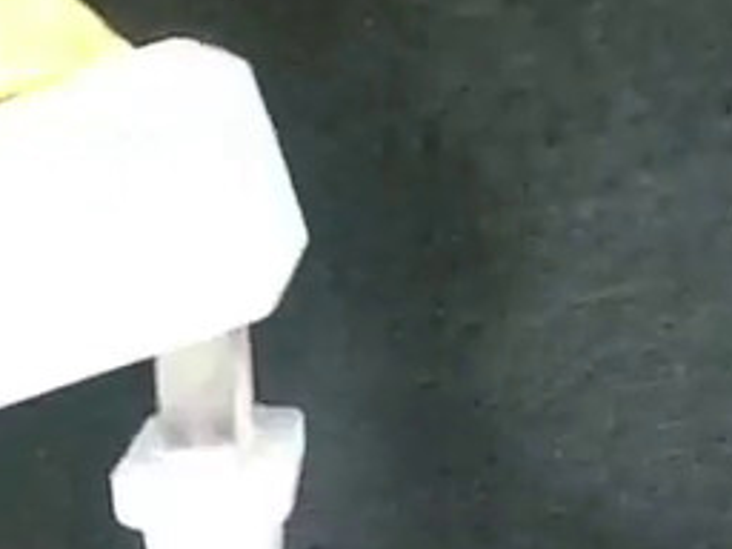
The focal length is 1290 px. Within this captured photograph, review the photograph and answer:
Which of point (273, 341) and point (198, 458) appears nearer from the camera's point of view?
point (198, 458)

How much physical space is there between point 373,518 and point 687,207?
5.5cm

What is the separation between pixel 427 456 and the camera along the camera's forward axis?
161mm

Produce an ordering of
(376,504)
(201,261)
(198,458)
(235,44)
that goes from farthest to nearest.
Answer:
(376,504) → (235,44) → (198,458) → (201,261)

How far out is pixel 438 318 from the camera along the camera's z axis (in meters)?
0.153

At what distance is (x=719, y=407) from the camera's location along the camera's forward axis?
156 millimetres

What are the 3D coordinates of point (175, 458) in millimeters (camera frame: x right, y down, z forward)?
(-17, 16, 112)

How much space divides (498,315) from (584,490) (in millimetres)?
26

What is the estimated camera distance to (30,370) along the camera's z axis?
0.092 meters

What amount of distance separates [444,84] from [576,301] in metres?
0.030

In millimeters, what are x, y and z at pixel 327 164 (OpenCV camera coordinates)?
(-4, -12, 147)

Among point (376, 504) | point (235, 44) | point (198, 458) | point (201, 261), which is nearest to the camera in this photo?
point (201, 261)

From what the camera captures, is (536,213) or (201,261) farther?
(536,213)

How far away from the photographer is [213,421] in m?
0.112

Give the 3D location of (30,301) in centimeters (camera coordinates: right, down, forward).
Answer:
(-2.3, 0.2, 8.9)

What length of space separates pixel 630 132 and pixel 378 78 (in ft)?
0.091

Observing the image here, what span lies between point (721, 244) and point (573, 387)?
0.077 feet

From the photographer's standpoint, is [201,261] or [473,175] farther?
[473,175]

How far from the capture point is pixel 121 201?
0.088 meters

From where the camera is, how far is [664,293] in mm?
150

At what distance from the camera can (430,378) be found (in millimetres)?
156

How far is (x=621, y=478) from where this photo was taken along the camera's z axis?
0.526ft

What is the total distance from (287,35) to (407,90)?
14 millimetres
